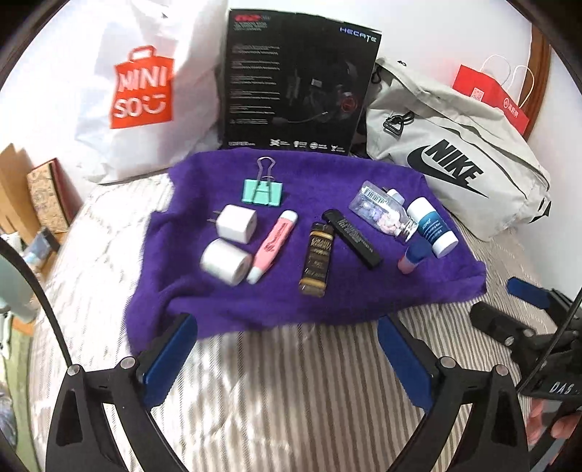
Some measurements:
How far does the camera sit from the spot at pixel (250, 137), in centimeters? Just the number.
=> 31.8
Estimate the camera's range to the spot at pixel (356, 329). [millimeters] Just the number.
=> 173
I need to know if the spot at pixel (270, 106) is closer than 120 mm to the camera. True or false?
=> False.
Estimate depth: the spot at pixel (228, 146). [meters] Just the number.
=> 0.324
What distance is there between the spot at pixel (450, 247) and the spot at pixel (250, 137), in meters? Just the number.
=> 0.315
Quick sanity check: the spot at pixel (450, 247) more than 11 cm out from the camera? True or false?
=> True.
